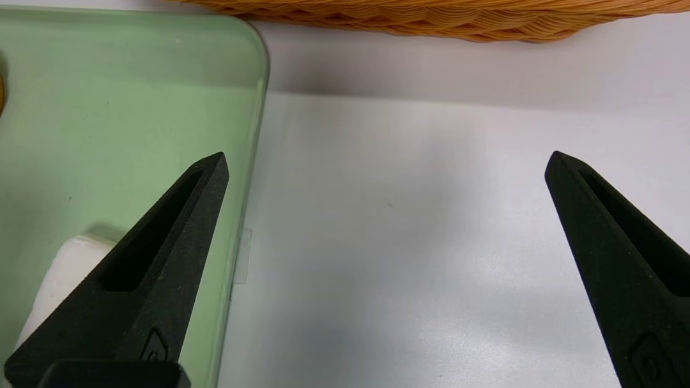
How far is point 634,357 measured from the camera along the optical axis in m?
0.077

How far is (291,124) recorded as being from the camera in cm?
24.9

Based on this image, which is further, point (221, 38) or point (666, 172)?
point (221, 38)

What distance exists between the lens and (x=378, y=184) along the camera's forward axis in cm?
23.6

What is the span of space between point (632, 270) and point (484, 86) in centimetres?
18.0

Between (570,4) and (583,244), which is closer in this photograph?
(583,244)

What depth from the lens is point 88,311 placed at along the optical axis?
6.7cm

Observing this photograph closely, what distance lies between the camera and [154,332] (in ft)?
0.242

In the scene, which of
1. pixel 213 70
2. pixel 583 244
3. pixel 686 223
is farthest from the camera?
pixel 213 70

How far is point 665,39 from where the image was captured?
0.229 metres

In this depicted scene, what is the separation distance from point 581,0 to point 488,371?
174 mm

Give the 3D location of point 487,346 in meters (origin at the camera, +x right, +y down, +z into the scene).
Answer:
(0.073, 0.079, 0.215)

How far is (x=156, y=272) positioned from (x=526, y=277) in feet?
0.637

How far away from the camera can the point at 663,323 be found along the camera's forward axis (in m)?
0.069

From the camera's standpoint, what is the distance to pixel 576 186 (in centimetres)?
9.8

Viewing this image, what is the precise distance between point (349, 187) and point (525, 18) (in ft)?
0.402

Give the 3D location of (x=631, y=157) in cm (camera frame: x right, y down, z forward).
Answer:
(15.5, -2.0, 22.1)

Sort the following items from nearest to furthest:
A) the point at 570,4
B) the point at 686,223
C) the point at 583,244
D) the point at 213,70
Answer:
the point at 583,244 < the point at 570,4 < the point at 686,223 < the point at 213,70

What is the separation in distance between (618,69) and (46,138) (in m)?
0.351

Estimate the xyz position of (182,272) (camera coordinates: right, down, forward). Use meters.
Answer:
(-0.034, 0.016, 0.087)

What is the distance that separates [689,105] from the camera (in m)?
0.221
